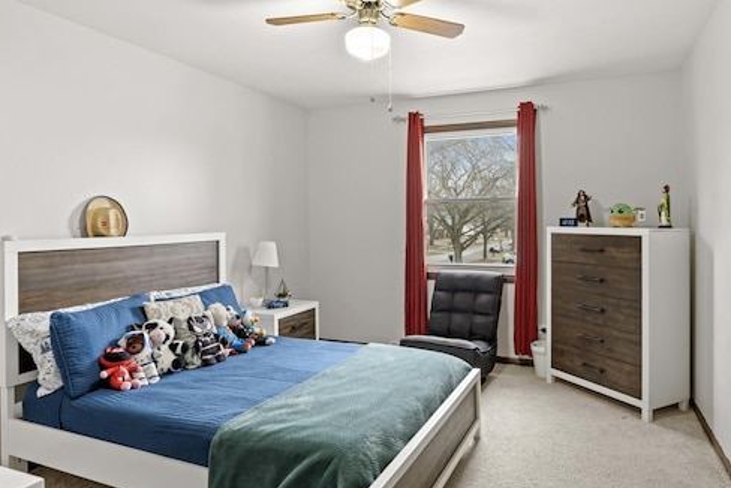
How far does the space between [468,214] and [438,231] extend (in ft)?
1.15

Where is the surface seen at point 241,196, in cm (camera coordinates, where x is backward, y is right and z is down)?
(-460, -109, -43)

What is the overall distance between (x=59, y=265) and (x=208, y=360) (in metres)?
0.99

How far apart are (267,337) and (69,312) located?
1218 millimetres

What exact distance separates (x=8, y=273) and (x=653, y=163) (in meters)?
4.53

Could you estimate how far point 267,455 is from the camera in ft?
6.57

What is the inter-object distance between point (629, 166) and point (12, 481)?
174 inches

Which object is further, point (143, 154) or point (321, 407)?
point (143, 154)

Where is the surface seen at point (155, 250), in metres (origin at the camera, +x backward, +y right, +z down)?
(-3.59, -1.44, 0.04)

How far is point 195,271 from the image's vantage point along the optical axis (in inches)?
155

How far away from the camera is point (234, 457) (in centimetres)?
206

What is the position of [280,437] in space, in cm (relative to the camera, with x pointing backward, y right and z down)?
(-203, -32, 75)

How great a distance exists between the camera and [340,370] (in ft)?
9.30

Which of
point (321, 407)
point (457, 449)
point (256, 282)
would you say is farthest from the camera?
point (256, 282)

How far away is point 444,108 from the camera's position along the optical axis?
4.88m

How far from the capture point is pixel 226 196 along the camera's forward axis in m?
4.42

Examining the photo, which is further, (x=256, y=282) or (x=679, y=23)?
(x=256, y=282)

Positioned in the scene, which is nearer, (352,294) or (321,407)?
(321,407)

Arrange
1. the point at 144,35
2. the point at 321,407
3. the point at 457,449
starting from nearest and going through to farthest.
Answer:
the point at 321,407 < the point at 457,449 < the point at 144,35

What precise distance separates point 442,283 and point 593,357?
1.46 metres

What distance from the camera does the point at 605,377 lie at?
3655 millimetres

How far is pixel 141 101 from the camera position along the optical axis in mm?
3575

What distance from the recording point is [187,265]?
12.6 feet
